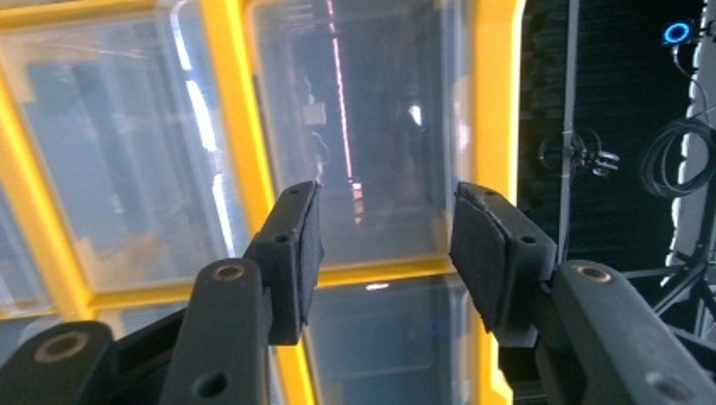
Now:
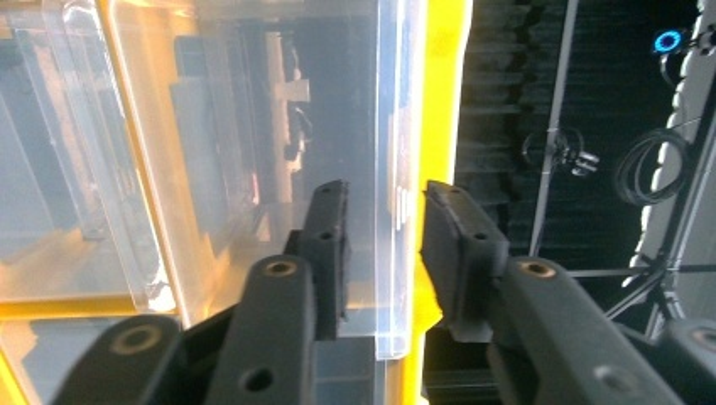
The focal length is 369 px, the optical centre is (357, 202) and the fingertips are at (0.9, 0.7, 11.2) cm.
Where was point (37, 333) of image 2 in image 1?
[124, 319]
